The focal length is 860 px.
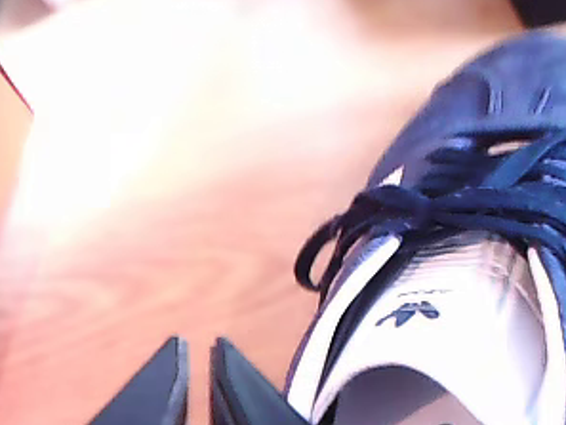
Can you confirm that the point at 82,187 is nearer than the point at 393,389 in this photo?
No

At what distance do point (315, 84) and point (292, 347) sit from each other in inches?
5.69

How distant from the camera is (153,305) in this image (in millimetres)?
375

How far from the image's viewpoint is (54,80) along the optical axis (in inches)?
19.02

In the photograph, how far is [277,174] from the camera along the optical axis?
1.323 feet

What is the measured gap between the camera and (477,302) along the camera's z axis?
0.830 feet

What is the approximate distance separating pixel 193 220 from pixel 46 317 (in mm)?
80

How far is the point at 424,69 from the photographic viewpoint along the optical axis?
1.382 feet

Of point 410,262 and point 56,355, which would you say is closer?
point 410,262

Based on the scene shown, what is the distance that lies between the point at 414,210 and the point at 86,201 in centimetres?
20.3

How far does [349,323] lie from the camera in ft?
0.862

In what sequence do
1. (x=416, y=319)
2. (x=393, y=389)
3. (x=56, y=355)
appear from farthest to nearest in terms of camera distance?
(x=56, y=355) > (x=393, y=389) > (x=416, y=319)

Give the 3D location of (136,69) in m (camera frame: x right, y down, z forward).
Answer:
(-0.081, -0.080, 0.473)

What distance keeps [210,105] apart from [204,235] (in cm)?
8.2

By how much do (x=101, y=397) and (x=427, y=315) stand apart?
162 mm

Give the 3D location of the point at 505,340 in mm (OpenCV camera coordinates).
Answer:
(59, 34, 245)

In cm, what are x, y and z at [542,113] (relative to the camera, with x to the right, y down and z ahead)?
(8.6, -3.4, 30.4)

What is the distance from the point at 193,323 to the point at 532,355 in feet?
0.524

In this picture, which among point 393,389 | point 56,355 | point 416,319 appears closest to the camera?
point 416,319

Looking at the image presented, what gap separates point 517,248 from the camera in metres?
0.266

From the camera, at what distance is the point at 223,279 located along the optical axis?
0.375 metres

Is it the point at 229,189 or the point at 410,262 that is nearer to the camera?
the point at 410,262

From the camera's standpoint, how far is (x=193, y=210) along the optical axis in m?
0.402
